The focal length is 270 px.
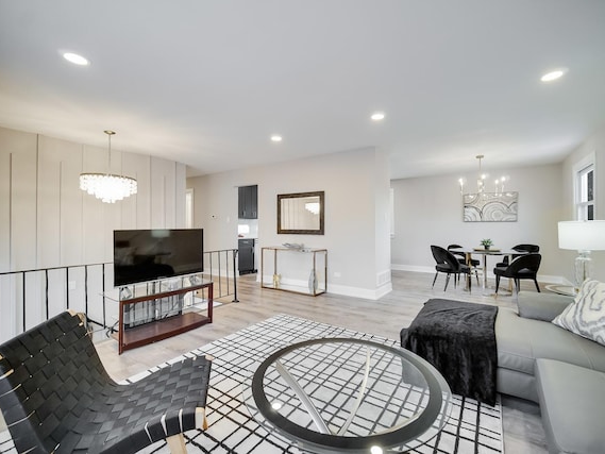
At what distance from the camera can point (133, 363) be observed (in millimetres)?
2627

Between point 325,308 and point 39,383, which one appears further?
point 325,308

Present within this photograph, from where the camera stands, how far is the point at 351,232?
15.7 ft

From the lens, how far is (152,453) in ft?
5.00

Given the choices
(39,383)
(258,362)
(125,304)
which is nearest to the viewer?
(39,383)

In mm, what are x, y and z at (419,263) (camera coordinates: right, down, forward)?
(3188, 976, 7199)

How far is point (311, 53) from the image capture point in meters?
2.07

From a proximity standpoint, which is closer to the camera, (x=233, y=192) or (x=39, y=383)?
(x=39, y=383)

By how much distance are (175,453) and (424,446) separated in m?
1.32

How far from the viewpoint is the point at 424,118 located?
128 inches

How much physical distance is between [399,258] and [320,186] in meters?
3.80

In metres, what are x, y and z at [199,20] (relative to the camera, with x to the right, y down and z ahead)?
(-0.65, -1.31, 1.77)

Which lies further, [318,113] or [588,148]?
[588,148]

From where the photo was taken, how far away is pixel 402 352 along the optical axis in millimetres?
1713

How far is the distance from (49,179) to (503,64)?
569 cm

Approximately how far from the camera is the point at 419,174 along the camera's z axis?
270 inches

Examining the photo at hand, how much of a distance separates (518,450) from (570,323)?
1037 mm

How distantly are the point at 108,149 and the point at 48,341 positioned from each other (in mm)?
4214

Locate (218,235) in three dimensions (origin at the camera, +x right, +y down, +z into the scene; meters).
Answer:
(-2.06, 0.21, 6.86)

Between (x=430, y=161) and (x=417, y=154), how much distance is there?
0.66 m

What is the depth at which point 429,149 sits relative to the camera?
454 cm

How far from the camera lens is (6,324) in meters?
3.71

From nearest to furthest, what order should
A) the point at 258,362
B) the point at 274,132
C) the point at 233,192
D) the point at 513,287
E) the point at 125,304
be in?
the point at 258,362
the point at 125,304
the point at 274,132
the point at 513,287
the point at 233,192
